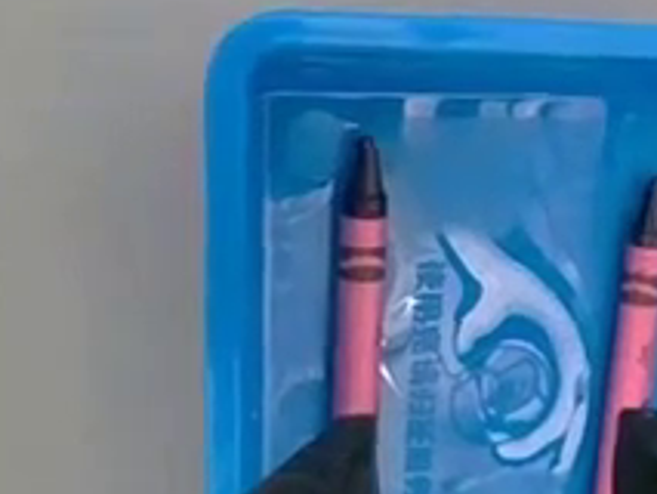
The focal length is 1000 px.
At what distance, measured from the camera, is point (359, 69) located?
0.136 metres

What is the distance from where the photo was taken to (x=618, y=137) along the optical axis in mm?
187

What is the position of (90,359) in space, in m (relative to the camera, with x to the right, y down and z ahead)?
(-0.042, 0.020, 0.181)

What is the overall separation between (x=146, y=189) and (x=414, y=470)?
0.077 meters

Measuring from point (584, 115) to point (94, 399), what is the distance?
104 millimetres

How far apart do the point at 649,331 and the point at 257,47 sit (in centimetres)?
11.2

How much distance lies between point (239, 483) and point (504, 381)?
0.270 ft

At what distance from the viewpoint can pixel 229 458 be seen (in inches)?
5.08

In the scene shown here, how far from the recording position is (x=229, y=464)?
5.09 inches

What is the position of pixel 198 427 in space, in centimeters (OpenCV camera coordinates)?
(-2.4, 3.4, 18.8)

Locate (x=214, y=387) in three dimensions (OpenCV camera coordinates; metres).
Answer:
(-0.014, 0.018, 0.126)

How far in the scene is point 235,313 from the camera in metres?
0.123

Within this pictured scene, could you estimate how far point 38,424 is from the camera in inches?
7.17

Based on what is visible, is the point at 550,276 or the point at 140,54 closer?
the point at 140,54

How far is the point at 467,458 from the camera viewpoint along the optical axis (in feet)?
0.659

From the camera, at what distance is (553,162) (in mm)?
187

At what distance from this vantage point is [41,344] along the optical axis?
178 mm

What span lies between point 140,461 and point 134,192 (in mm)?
51

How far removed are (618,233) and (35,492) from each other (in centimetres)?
12.1
